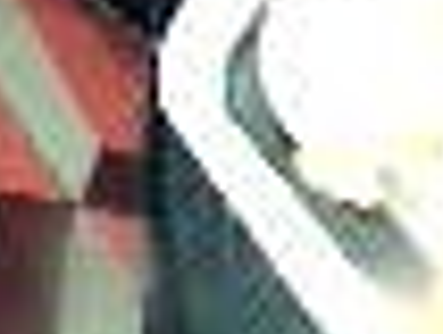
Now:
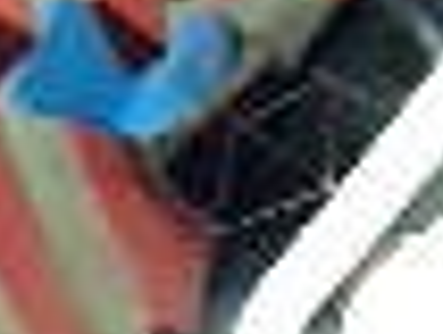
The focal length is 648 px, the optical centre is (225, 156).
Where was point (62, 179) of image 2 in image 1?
out of view
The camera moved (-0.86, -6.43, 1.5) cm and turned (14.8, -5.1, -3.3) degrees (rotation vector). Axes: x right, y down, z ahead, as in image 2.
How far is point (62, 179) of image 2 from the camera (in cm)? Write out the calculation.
Same point in image 1: out of view, so can't triangulate
Depth ≈ 212.8 cm
